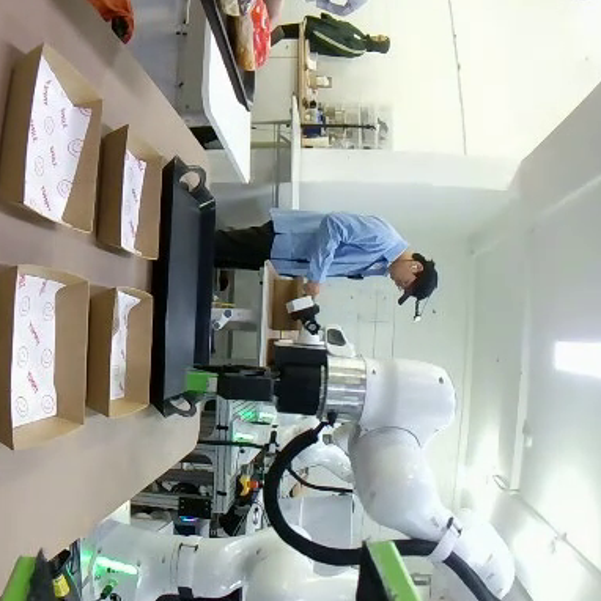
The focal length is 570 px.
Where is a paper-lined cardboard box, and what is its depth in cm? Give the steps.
Position in the image: (65, 313)
Edges: (32, 446), (39, 265)
Size in pixels = √((39 - 32)² + (446 - 265)²) = 181 px
Real size ≈ 15.9 cm
Distance from the camera = focal length · real size / size in pixels = 570 · 15.9 / 181 = 50.1 cm
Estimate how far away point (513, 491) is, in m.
3.826
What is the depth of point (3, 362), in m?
0.427
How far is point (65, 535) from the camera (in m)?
0.584
